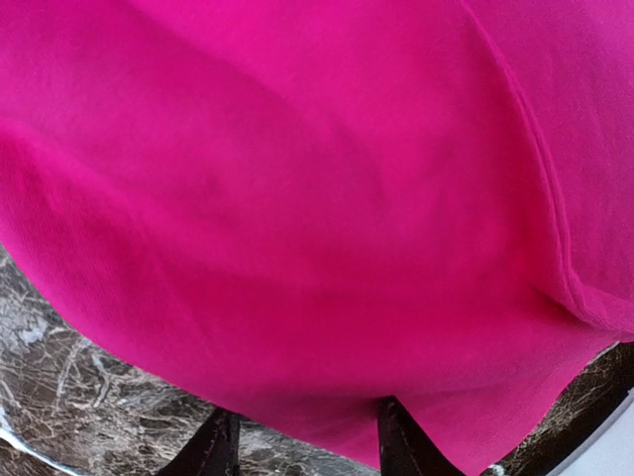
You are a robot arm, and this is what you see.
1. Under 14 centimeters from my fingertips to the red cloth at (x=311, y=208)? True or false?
True
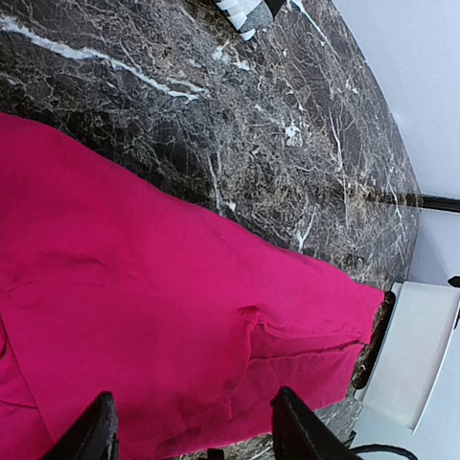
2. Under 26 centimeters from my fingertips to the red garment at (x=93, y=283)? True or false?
True
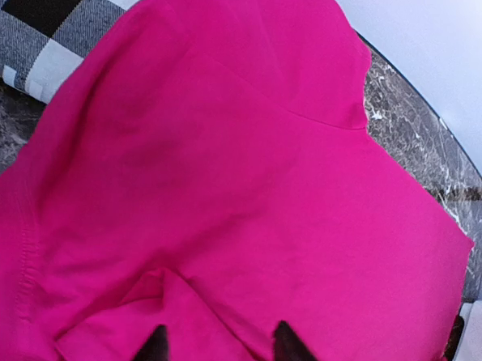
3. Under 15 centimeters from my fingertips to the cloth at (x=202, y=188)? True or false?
True
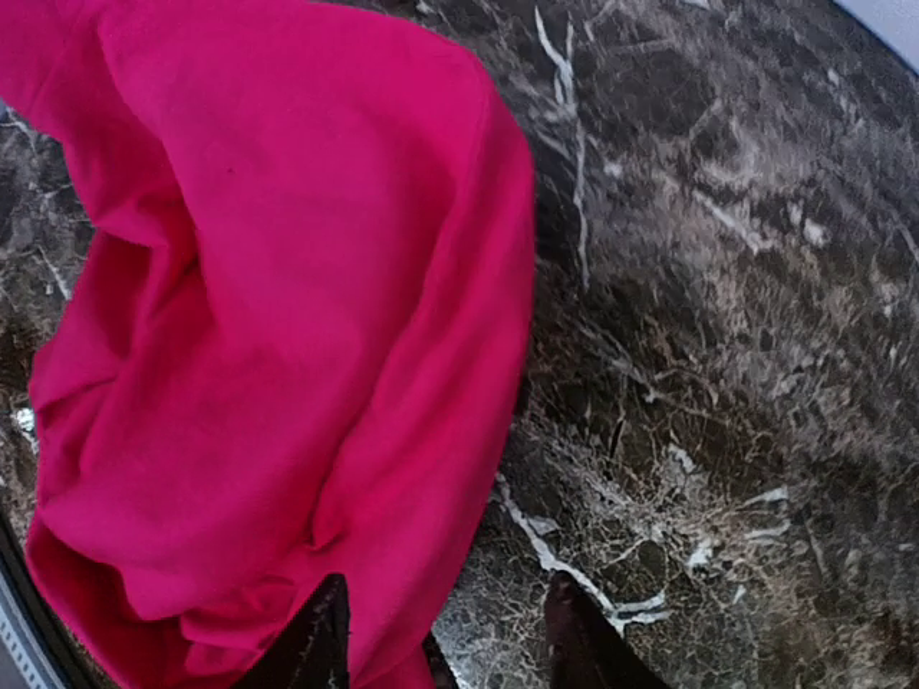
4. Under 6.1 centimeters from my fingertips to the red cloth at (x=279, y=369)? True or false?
False
